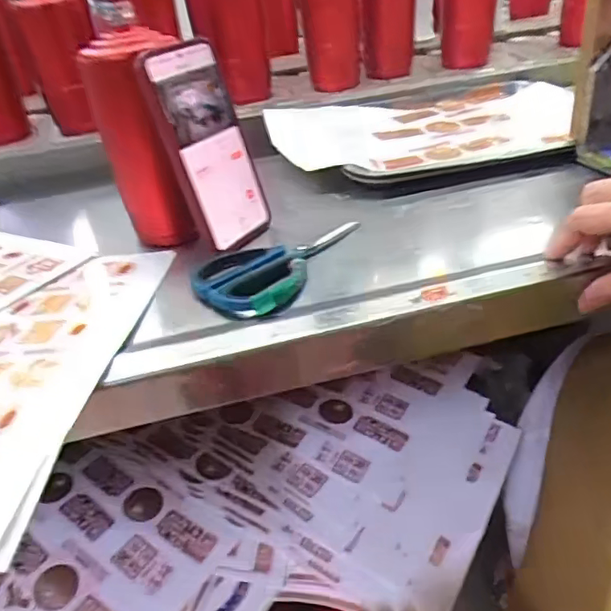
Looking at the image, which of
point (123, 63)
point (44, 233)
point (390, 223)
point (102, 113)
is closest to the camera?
point (123, 63)

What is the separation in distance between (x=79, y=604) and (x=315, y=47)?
37.04 inches

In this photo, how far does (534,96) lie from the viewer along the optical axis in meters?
0.795

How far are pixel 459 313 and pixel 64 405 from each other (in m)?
0.265

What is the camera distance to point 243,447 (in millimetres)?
613

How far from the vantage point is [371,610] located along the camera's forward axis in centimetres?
50.2

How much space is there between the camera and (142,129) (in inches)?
18.31

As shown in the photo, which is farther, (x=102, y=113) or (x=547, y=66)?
(x=547, y=66)

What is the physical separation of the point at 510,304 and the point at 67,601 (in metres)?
0.449

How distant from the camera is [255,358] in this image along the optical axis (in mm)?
376

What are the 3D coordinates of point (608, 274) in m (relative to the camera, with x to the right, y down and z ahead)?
(0.213, -0.022, 0.398)

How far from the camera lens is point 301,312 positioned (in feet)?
1.314

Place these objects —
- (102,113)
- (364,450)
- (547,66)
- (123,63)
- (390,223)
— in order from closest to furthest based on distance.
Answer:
(123,63) → (102,113) → (390,223) → (364,450) → (547,66)

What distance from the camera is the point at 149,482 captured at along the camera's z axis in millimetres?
586

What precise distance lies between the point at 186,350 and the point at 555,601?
0.421m

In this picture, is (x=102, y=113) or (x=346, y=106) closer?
(x=102, y=113)

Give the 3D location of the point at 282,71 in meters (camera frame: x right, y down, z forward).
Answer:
(-0.039, -0.397, 0.957)

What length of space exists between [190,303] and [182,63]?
0.191 meters

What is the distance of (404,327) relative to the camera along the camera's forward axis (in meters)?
0.389

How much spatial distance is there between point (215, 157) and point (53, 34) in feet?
1.447

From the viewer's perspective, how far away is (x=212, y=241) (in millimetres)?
486

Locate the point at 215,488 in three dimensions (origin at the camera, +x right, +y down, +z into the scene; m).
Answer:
(-0.092, 0.186, 0.574)

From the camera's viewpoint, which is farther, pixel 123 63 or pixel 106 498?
pixel 106 498
